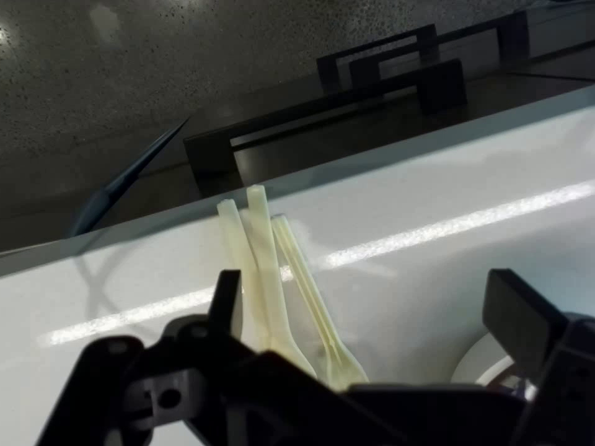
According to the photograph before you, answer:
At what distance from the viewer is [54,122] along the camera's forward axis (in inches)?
40.06

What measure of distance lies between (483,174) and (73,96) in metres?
1.00

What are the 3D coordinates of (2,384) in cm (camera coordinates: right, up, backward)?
(-18.3, -10.0, -27.5)

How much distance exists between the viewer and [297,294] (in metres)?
0.27

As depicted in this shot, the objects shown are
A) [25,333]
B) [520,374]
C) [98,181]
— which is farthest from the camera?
[98,181]

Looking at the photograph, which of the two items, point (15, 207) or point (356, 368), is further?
point (15, 207)

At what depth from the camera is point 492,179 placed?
253 mm

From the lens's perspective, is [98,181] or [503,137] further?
[98,181]

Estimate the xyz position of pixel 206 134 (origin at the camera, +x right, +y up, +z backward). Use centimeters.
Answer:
(-6.9, 6.7, -34.0)

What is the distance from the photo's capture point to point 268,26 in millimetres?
991

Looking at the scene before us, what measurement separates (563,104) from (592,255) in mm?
92

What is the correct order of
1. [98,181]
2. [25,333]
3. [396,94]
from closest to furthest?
[25,333], [396,94], [98,181]

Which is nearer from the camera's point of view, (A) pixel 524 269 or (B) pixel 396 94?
(A) pixel 524 269

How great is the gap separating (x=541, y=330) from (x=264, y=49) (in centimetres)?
97.9

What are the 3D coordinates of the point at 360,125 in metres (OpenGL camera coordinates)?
(0.048, 0.076, -0.355)

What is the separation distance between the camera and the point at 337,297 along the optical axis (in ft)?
0.89

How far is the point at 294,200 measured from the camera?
0.806 ft

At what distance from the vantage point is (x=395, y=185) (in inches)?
9.79

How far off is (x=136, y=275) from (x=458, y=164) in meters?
0.19

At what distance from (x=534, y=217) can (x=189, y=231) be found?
0.20 meters

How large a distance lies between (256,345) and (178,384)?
0.518ft

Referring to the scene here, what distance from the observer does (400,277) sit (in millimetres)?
271

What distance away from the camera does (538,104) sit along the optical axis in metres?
0.27
